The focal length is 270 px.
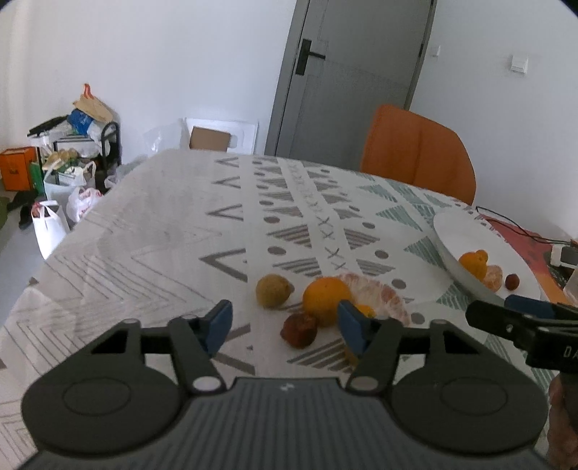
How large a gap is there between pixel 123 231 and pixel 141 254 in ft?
0.149

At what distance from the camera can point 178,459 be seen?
0.111 ft

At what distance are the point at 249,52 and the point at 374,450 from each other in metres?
1.701

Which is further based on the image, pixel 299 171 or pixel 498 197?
pixel 498 197

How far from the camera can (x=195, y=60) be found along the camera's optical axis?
1.259 meters

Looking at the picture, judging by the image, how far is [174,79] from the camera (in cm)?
130.3

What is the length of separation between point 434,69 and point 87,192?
2126 millimetres

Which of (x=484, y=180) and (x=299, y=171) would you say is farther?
(x=484, y=180)

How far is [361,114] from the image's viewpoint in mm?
1556

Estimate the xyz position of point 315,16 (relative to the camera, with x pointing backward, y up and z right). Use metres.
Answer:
(-1.157, 1.312, 0.163)

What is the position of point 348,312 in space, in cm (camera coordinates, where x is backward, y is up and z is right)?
(-12.4, -3.4, 3.0)

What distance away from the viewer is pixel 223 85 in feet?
4.534

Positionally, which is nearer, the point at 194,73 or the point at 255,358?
the point at 255,358

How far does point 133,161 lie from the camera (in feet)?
4.819

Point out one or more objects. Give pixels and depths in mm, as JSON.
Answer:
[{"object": "dark red fruit", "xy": [300, 330], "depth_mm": 181}, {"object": "peeled citrus", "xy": [379, 297], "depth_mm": 223}, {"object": "yellow-brown fruit", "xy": [272, 295], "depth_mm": 203}, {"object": "grey door", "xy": [347, 72], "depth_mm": 1386}, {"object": "orange chair", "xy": [415, 152], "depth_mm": 775}]

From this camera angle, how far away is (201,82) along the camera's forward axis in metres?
1.348

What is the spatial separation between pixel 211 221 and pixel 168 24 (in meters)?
1.615

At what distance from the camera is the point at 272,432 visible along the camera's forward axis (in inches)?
1.73
